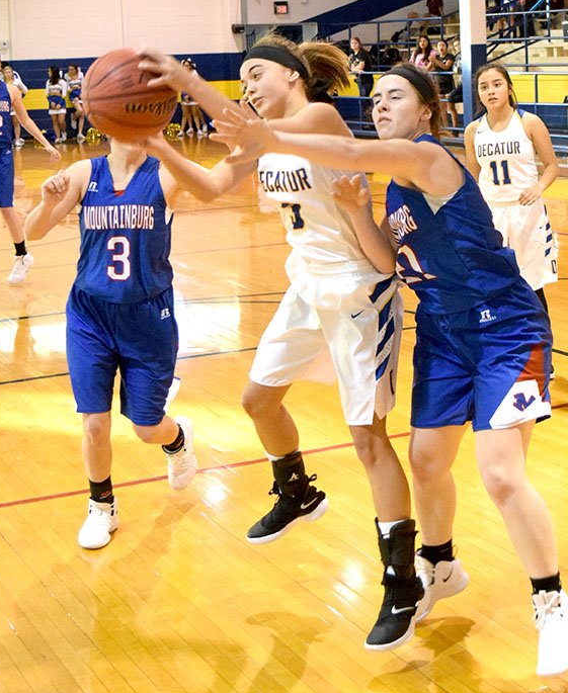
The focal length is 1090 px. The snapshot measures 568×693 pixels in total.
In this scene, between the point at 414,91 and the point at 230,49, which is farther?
the point at 230,49

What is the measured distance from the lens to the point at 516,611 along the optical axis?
358 cm

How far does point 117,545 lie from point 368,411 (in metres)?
1.44

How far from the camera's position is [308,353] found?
364 centimetres

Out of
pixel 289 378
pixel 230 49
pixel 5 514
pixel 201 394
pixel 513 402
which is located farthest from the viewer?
pixel 230 49

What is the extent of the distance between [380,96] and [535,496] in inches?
49.5

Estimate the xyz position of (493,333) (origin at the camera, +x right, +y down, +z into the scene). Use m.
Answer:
(0.60, -0.04, 3.14)

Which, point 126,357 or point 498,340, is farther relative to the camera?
point 126,357

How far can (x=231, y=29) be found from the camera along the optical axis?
25.3m

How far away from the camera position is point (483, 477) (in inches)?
119

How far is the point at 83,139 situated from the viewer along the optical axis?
23369 mm

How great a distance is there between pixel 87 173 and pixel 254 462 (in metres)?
1.66

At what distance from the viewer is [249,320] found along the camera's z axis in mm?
7722

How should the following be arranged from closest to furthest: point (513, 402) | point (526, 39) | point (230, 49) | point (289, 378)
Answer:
1. point (513, 402)
2. point (289, 378)
3. point (526, 39)
4. point (230, 49)

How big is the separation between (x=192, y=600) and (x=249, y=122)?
187 centimetres

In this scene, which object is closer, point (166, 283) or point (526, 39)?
point (166, 283)

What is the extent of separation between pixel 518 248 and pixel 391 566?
3283mm

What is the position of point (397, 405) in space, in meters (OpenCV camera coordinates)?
(0.61, 0.32, 5.84)

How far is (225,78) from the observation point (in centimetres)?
2570

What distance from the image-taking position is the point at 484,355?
123 inches

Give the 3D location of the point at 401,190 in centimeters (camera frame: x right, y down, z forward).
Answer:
(34, -45, 316)

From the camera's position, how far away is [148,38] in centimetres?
2484

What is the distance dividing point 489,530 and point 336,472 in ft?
2.94
